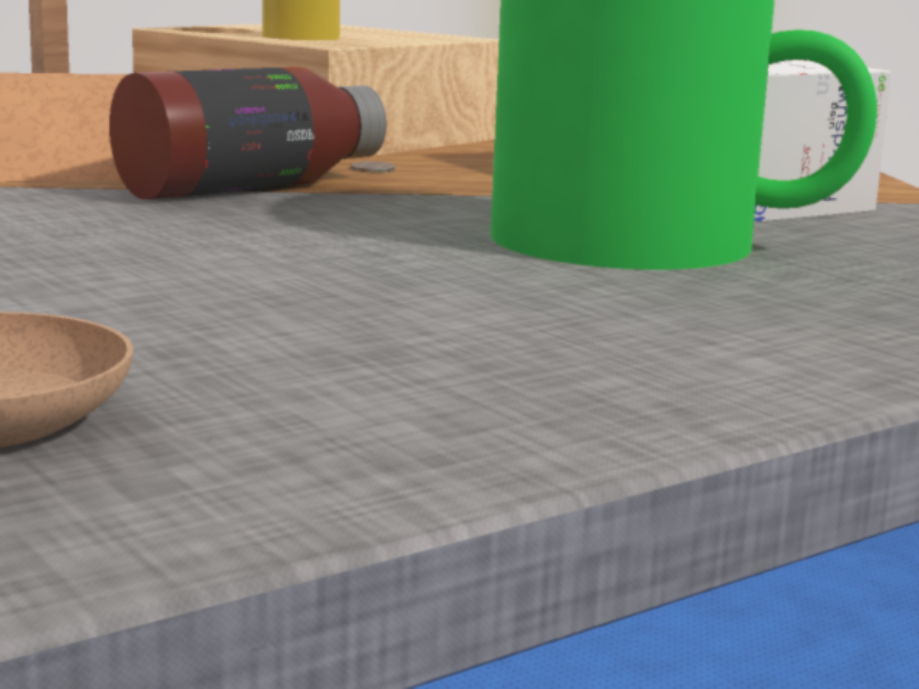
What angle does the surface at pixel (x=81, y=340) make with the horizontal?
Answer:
64 deg
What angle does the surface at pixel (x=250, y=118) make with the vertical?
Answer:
19 deg
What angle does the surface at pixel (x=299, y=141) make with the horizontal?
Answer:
84 deg
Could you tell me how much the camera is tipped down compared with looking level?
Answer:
16 deg
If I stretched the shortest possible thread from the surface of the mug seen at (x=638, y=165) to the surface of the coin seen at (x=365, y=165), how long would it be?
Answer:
0.11 m
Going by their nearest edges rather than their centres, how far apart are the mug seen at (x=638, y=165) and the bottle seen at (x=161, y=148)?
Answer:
0.08 m
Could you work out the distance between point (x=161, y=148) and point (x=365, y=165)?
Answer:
0.12 m
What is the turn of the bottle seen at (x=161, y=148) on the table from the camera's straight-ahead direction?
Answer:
49 deg
